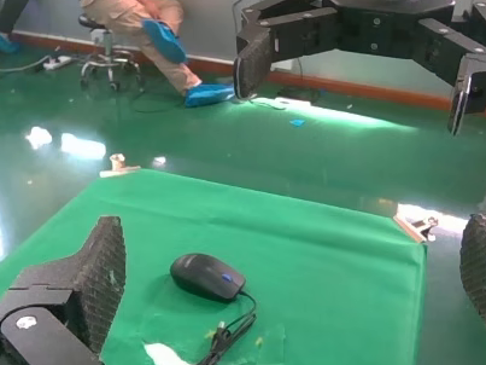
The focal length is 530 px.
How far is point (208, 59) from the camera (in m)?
3.752
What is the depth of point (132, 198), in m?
0.923
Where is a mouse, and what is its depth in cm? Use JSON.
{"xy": [208, 276], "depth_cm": 71.8}
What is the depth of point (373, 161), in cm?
277.8
